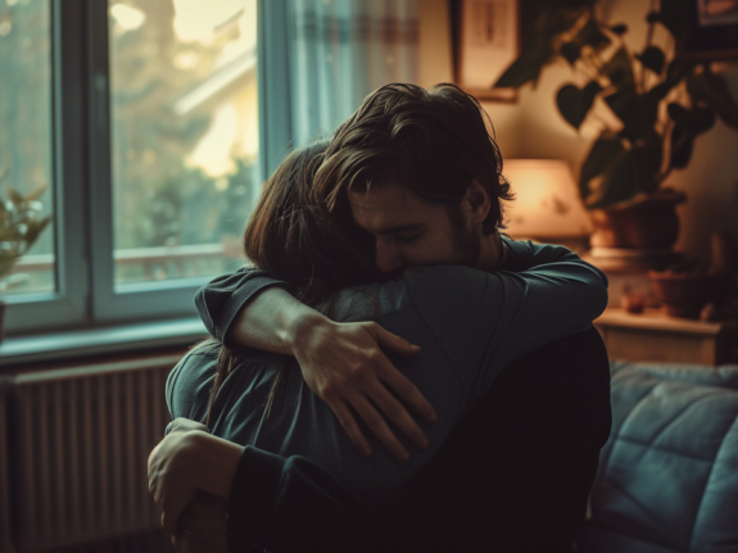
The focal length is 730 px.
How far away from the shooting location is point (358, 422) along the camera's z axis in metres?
0.85

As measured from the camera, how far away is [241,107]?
278 cm

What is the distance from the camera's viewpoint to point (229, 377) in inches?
37.6

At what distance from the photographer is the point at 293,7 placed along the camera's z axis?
2.48 meters

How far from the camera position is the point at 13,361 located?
2.06 meters

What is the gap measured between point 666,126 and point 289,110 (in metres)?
1.40

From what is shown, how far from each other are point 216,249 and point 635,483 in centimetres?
177

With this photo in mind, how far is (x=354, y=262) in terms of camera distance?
0.99 meters

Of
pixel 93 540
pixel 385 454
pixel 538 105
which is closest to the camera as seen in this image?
pixel 385 454

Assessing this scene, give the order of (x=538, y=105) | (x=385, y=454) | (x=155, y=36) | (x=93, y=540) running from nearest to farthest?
(x=385, y=454)
(x=93, y=540)
(x=155, y=36)
(x=538, y=105)

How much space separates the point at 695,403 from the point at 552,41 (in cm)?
173

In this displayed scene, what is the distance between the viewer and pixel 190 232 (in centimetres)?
277

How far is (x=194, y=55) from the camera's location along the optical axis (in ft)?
8.80

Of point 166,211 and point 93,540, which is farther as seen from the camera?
point 166,211

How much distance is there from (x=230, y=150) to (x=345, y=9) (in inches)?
27.0

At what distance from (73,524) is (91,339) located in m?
0.56

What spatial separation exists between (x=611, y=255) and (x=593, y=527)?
1334 mm

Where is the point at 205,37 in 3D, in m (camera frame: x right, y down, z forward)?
(-0.61, -0.89, 2.68)

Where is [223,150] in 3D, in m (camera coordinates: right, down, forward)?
(-0.56, -0.49, 2.79)

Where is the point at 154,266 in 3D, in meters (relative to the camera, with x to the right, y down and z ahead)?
(-0.80, -0.04, 2.68)

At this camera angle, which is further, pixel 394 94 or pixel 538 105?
pixel 538 105

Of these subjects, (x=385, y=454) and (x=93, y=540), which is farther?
(x=93, y=540)

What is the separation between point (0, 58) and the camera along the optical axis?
2.31 metres
